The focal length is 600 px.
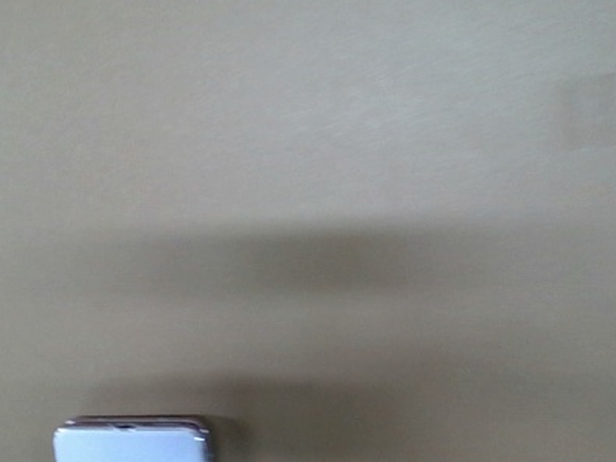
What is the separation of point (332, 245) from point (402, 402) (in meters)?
0.08

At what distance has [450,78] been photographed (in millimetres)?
257

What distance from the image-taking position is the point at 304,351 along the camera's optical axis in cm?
27.5

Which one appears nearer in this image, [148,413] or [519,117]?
[519,117]

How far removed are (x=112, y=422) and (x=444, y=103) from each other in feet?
0.70

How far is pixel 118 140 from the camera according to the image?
27.1 centimetres

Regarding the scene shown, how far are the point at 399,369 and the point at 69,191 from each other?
6.81 inches

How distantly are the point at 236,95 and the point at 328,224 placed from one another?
69mm

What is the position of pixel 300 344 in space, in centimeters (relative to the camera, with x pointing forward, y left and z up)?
(27.5, 0.4, -5.3)

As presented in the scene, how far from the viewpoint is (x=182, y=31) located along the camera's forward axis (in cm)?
26.3

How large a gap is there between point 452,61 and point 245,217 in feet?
0.36

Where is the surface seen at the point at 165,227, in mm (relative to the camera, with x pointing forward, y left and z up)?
(274, 66, 2)

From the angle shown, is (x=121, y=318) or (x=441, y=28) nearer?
(x=441, y=28)

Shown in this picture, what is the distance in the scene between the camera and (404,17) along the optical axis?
256 mm

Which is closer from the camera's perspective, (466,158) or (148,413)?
(466,158)

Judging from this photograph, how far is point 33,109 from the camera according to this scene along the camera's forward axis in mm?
272

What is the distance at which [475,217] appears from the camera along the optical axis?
0.26 m

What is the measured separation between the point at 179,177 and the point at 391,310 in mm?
113

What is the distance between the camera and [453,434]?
0.27m

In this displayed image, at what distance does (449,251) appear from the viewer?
265 millimetres

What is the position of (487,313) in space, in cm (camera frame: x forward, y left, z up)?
(26.7, -7.9, -3.7)
